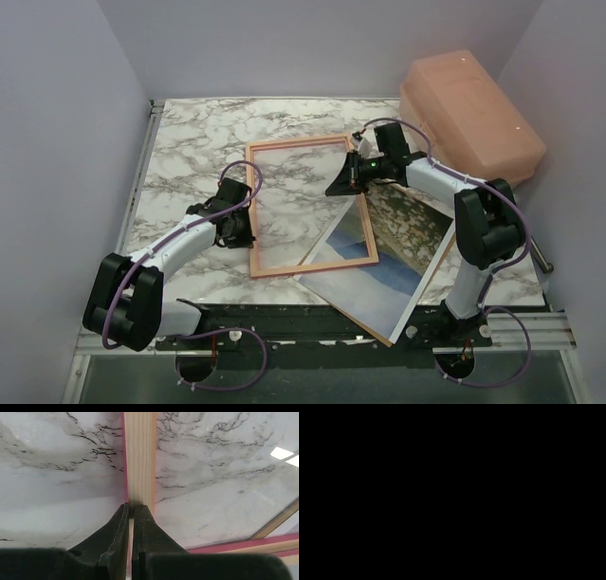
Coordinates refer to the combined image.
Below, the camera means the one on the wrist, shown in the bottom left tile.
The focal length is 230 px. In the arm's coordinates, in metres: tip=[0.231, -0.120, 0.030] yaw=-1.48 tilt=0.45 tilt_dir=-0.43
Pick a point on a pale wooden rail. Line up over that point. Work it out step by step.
Pale wooden rail: at (140, 425)
Going straight down, the gripper lands at: (128, 494)
Error right in the picture ≈ 0.005 m
Error up in the picture ≈ 0.054 m
Picture right, in the arm's axes = (cos(yaw), sin(yaw)) = (cos(-1.48), sin(-1.48)) = (0.091, -0.996)
Picture up, in the arm's axes = (-sin(yaw), cos(yaw)) = (0.996, 0.091)
Move = error right × picture right + error up × picture up = 0.005 × (0.091, -0.996) + 0.054 × (0.996, 0.091) = (0.054, 0.000) m
New position = tip + move = (0.231, -0.120) + (0.054, 0.000) = (0.285, -0.120) m
Length of the move = √(0.054² + 0.000²) = 0.054 m
Lined up before moving (within 0.02 m)? 0.054 ≥ 0.02, so no
